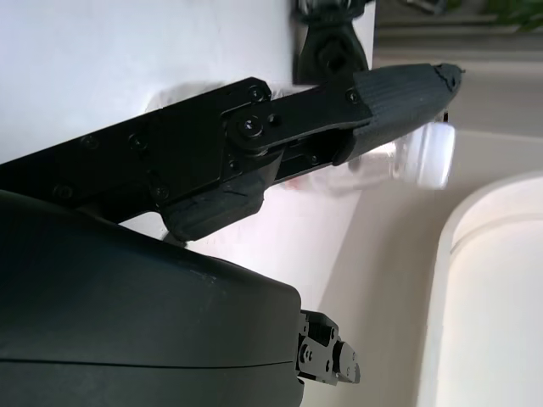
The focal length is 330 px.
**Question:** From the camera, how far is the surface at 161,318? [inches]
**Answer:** about 2.4 inches

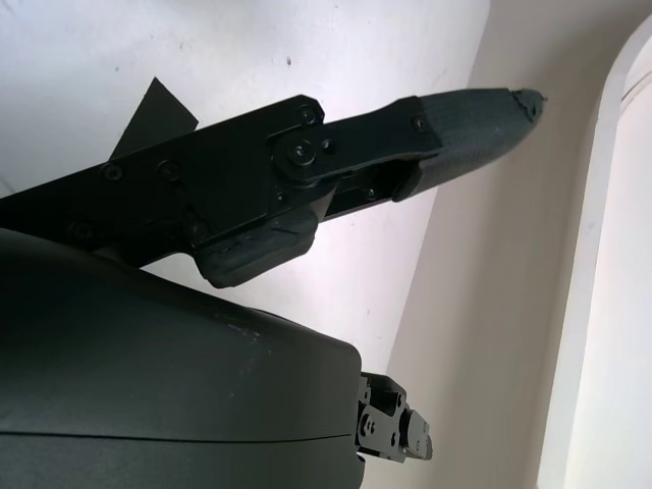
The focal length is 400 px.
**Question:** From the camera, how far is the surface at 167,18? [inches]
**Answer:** about 6.7 inches

